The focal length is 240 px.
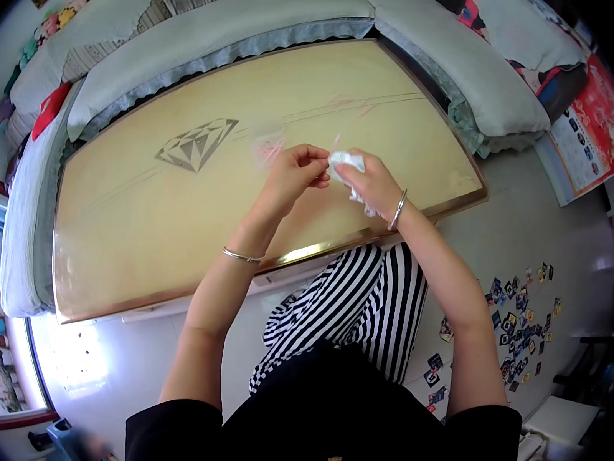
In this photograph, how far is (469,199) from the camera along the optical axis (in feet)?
1.46

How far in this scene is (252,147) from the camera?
475mm

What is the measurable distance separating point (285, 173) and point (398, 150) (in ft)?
0.97

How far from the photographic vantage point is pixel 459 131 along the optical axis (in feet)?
2.35

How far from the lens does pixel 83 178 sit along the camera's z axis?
47.6cm

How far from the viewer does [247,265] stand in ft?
1.03

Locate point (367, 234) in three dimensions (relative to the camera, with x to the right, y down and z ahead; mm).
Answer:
(129, 9, 495)

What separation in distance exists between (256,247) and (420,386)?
926mm

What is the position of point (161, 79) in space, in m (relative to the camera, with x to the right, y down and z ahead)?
(-0.707, -0.762, 0.828)

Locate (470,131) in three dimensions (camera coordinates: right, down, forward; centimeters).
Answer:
(66.5, -39.8, 72.2)

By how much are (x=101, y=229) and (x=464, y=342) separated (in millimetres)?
786

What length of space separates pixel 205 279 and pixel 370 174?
0.27 m

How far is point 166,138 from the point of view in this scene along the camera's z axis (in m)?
0.50

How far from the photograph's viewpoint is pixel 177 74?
2.786ft

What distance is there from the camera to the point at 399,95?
51.2 cm

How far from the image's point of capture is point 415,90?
518 millimetres
